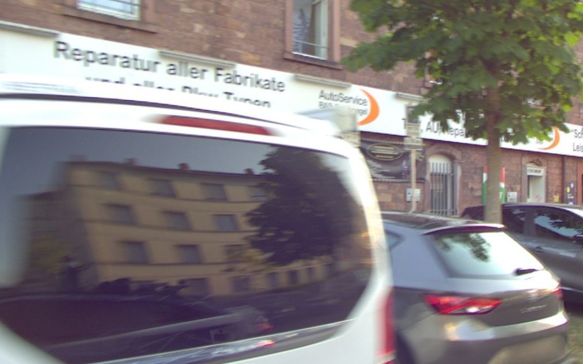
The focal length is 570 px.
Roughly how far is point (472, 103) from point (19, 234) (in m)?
6.39

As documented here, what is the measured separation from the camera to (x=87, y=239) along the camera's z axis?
158 cm

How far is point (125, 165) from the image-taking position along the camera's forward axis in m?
1.71

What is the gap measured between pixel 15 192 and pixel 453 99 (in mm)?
6638

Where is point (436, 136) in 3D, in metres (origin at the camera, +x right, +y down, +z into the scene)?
(3.82, -1.13, 14.99)

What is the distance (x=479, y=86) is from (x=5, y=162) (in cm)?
640

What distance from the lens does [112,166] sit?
5.68ft

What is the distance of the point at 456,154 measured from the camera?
15.5 m

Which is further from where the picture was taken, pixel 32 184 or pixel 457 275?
pixel 457 275

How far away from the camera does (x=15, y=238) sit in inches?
58.2

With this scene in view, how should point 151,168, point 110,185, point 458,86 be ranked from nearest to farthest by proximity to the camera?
point 110,185, point 151,168, point 458,86

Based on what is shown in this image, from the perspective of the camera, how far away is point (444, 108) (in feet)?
22.4

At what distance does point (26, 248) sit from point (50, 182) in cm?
19

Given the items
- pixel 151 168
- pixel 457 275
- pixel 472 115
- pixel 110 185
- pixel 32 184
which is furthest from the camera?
pixel 472 115

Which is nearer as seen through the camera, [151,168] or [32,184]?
[32,184]

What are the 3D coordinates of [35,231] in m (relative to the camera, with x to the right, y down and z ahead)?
(-0.67, 0.13, 1.52)

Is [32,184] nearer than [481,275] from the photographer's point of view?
Yes

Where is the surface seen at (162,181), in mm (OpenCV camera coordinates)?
(-404, 0, 1817)

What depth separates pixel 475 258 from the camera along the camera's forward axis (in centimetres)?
450

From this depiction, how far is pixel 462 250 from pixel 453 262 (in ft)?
0.69

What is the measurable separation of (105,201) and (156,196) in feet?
0.59

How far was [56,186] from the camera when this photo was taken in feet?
5.28

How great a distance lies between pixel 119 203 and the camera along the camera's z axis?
1668 mm
